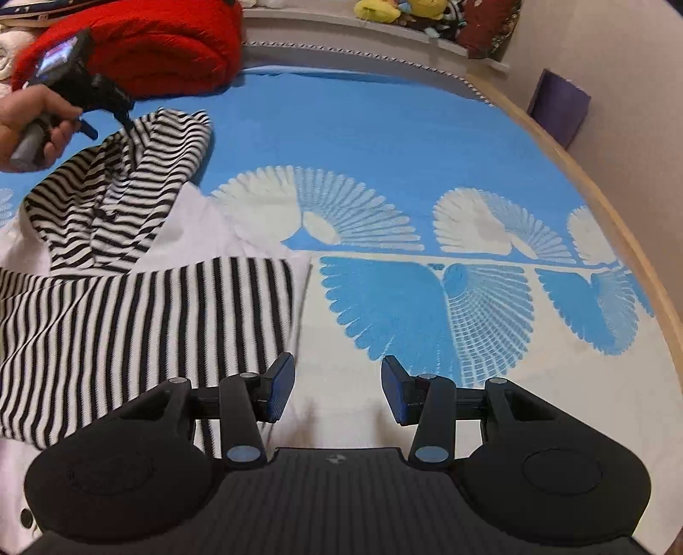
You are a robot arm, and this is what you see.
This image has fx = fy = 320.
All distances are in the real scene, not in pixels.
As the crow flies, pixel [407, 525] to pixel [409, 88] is 91.3 centimetres.
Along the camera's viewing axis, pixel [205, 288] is 26.6 centimetres out.
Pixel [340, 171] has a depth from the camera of 42.4 centimetres.
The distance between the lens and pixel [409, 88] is 72.8 centimetres.
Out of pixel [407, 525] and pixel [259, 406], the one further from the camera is pixel [259, 406].
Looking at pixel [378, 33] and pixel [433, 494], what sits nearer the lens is pixel [433, 494].
